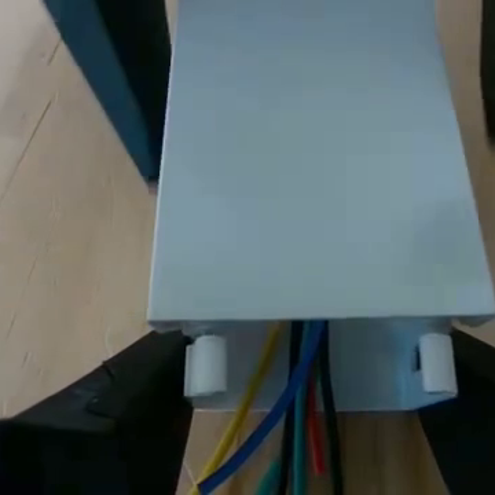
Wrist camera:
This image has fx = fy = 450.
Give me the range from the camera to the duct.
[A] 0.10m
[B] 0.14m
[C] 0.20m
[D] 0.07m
D
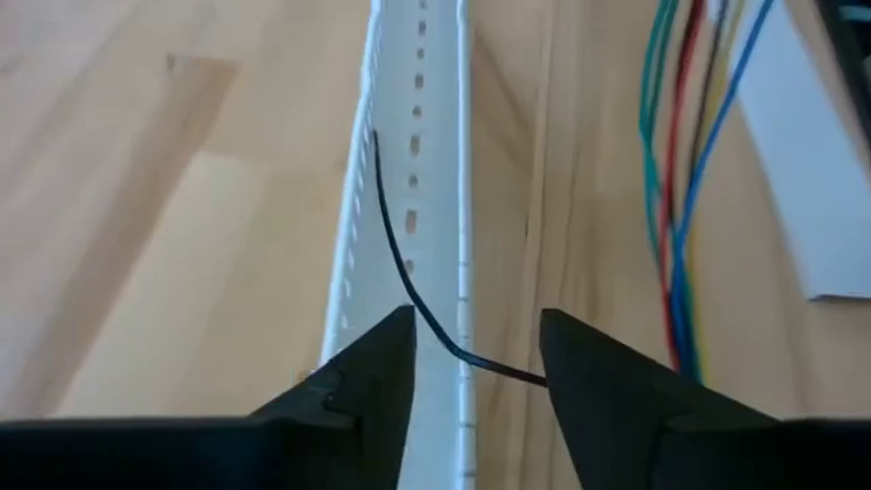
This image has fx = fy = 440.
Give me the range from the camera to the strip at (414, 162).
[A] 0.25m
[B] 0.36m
A
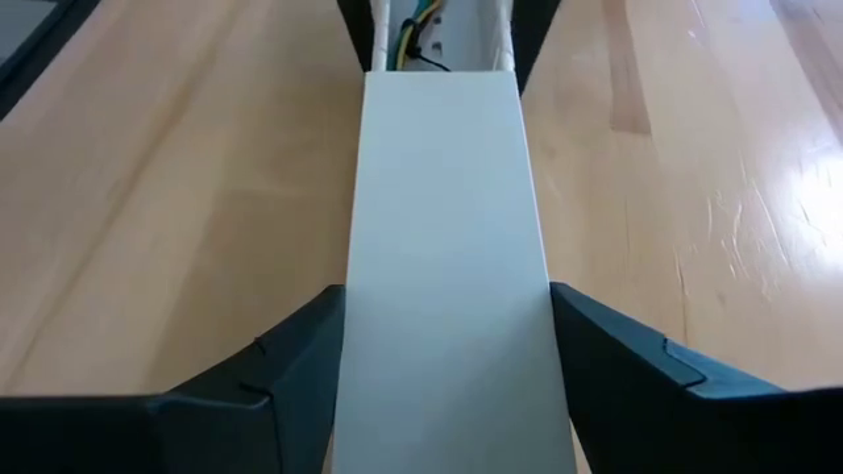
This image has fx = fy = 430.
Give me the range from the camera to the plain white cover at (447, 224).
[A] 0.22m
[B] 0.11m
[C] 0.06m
B
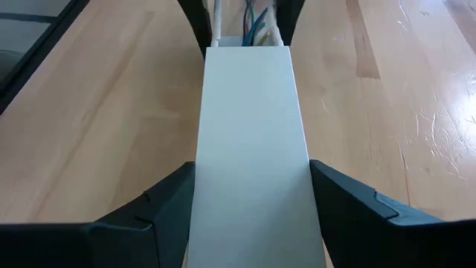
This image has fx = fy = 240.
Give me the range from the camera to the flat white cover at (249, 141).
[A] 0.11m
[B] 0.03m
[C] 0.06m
A
